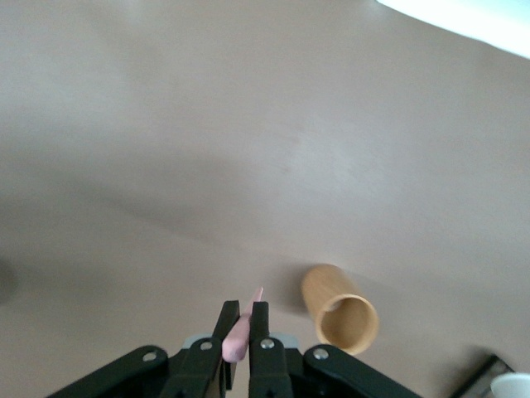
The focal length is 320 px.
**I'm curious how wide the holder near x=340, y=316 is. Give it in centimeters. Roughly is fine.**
about 7 centimeters

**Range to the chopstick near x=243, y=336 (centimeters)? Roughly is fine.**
about 13 centimeters

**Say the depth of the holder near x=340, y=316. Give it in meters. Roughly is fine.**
about 0.49 meters

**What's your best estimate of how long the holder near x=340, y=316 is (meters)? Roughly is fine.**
about 0.14 meters

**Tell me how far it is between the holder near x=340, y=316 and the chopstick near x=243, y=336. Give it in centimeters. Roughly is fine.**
about 41 centimeters

